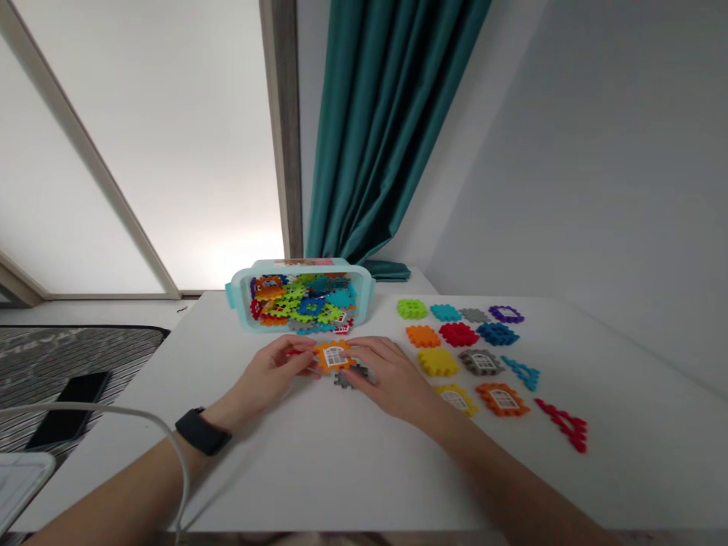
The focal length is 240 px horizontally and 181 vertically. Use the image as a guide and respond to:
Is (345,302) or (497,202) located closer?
(345,302)

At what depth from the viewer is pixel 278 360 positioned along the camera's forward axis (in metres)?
0.310

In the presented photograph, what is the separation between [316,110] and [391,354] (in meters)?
0.998

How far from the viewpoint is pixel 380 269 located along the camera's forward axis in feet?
3.828

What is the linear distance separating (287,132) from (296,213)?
0.369 metres

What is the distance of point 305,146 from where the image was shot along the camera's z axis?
0.835 metres

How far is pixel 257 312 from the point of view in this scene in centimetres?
44.7

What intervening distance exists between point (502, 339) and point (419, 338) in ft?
0.513

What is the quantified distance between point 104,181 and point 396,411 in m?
1.375

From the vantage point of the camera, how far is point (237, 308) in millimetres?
402

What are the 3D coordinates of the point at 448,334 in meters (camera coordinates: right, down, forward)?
(0.154, 0.155, 0.483)

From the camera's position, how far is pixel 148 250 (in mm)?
1089

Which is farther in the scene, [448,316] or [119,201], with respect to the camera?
[119,201]

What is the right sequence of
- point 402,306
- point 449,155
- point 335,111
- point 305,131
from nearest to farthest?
point 402,306
point 335,111
point 305,131
point 449,155

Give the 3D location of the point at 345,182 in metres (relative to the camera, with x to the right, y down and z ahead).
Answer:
(-0.065, -0.402, 0.793)

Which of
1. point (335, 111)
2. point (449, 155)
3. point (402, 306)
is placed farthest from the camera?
point (449, 155)

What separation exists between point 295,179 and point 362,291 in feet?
2.438

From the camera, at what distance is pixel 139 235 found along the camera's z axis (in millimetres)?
1004

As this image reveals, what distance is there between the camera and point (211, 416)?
0.770ft

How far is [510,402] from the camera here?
38.6cm

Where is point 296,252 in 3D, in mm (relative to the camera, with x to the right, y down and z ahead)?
(-340, -134, 1149)

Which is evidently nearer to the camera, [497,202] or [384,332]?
[384,332]

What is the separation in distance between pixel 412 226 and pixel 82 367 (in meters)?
1.303
